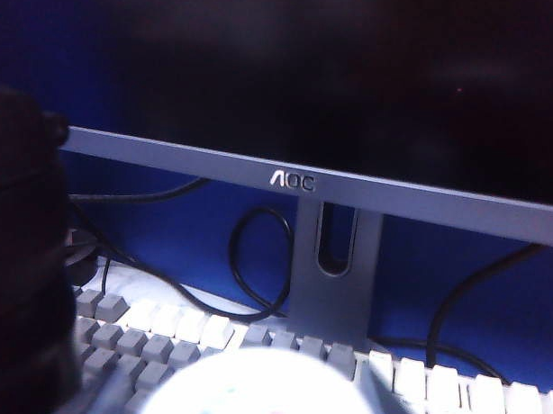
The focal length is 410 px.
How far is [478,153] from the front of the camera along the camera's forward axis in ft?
0.548

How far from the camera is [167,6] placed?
7.98 inches

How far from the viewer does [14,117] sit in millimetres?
87

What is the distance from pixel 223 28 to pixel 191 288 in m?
0.289

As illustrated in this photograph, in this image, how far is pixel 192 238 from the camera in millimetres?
397

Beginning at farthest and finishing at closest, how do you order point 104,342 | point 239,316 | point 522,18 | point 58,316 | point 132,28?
point 239,316
point 104,342
point 132,28
point 522,18
point 58,316

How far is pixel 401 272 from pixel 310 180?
14.6cm

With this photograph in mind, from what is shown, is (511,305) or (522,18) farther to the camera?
(511,305)

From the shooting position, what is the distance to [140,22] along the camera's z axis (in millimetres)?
212

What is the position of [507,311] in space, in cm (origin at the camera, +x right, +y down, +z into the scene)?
(16.5, 7.5, 29.3)

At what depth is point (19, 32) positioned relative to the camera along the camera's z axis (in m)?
0.248

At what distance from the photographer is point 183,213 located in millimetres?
392

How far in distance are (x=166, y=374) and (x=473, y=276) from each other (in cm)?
20.6

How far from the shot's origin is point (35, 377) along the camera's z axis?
0.334ft

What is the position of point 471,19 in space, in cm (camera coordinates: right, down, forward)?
(7.3, -7.1, 15.3)

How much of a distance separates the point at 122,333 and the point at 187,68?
7.49 inches

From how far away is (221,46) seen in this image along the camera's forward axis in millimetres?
198

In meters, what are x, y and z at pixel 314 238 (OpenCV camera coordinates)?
(0.026, 0.021, 0.272)

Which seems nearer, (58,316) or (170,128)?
(58,316)

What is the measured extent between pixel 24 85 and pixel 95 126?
59 mm

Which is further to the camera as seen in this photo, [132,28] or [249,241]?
[249,241]

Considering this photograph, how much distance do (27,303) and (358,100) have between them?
143 mm

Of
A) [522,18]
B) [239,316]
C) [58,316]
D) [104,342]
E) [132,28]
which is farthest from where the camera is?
[239,316]
